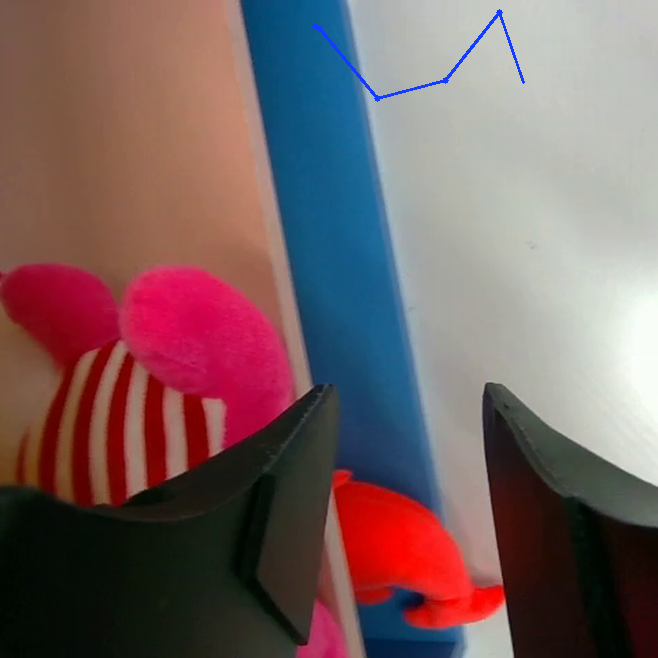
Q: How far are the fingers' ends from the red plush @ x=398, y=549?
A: approx. 183mm
